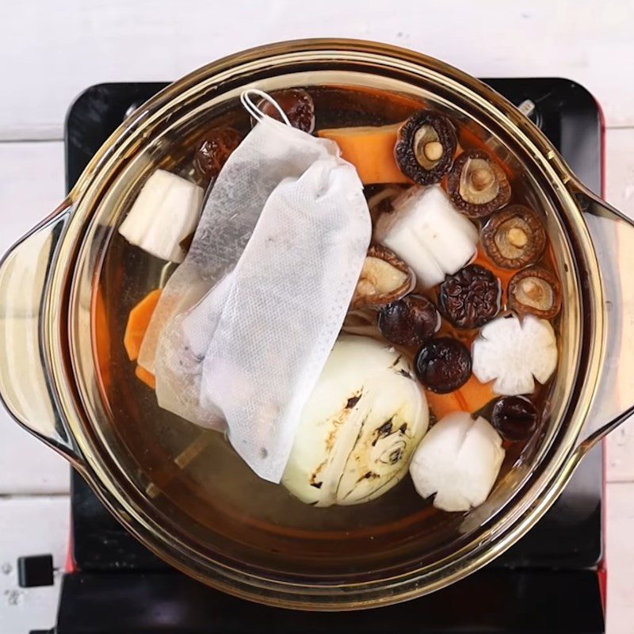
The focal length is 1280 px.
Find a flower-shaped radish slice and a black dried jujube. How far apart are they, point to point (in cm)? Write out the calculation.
Flower-shaped radish slice: at (457, 462), depth: about 63.5 cm
Black dried jujube: at (470, 296), depth: about 64.1 cm
Difference across the image: about 8.3 cm
Depth difference = 64.1 - 63.5 = 0.6 cm
Distance = sqrt(difference across the image^2 + depth difference^2) = sqrt(8.3^2 + 0.6^2) = 8.3 cm
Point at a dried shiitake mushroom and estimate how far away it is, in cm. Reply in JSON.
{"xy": [425, 147], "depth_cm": 63.5}
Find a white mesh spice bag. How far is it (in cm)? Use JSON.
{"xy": [260, 291], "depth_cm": 62.9}
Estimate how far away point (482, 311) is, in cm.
64.2
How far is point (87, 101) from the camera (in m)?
0.68
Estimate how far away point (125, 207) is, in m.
0.65
